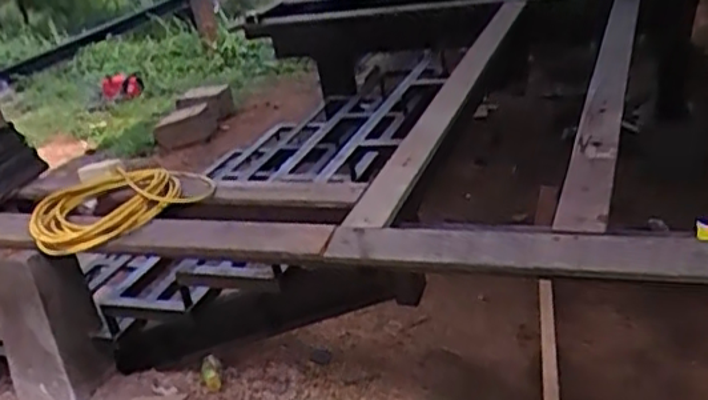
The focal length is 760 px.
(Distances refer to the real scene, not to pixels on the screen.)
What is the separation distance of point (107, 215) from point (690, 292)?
1.603m

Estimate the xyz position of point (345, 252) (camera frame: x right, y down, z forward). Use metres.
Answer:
(-0.016, 0.095, 1.361)

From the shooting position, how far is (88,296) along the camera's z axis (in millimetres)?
2196

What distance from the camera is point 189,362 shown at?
215.5cm

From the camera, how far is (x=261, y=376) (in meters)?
2.159

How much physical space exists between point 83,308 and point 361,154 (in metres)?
0.933

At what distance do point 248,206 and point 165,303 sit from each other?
48.7cm

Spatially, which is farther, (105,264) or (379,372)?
(105,264)

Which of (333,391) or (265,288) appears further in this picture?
(333,391)

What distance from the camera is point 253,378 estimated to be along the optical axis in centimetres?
216.0

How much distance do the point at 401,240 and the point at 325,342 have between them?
0.988m

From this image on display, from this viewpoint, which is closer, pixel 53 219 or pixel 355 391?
pixel 53 219

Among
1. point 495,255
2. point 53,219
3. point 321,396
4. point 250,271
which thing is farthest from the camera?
point 321,396

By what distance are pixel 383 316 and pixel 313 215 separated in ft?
2.738

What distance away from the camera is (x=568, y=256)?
1345 millimetres

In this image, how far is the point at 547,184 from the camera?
269.8 centimetres

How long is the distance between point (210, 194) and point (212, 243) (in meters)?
0.204

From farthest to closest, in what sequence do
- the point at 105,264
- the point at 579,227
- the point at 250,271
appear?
the point at 105,264
the point at 250,271
the point at 579,227

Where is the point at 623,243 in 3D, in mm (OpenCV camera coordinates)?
(468, 75, 1311)

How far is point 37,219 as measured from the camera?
5.482ft

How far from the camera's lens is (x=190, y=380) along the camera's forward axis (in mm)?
2158

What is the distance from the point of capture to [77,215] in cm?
171.1

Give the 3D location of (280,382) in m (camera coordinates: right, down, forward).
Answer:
(-0.208, 0.511, 2.126)
